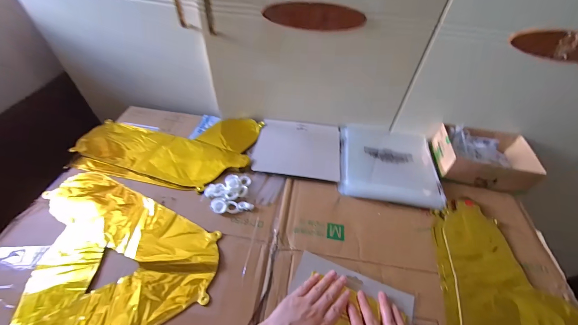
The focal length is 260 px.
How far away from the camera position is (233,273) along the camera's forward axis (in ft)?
1.401

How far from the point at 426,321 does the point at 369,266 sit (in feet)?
0.367

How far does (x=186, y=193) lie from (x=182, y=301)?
20.6cm

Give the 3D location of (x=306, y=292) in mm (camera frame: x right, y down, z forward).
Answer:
(28, 206, 404)

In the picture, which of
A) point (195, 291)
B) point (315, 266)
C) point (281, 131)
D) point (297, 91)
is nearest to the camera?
point (195, 291)

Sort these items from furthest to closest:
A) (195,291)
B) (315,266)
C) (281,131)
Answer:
1. (281,131)
2. (315,266)
3. (195,291)

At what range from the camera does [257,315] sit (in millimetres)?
395

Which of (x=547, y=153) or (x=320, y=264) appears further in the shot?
(x=547, y=153)

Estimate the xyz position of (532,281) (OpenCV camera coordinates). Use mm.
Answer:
(434, 212, 455)

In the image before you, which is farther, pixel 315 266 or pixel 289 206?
pixel 289 206

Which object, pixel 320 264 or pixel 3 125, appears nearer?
pixel 320 264

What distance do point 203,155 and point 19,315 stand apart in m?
0.380

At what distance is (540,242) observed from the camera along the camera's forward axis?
50.1 cm

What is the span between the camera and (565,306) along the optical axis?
1.397ft

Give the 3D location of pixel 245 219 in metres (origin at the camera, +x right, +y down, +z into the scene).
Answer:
(-0.085, 0.111, 0.501)

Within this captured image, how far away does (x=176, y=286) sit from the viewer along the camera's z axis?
0.411m

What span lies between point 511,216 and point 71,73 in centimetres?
118.0

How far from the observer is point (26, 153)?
79.1 cm

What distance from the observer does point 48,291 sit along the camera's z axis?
15.54 inches

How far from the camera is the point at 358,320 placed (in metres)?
0.386

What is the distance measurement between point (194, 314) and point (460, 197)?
57.4 centimetres

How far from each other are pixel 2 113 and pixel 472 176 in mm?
1239

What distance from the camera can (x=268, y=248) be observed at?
46.4 cm
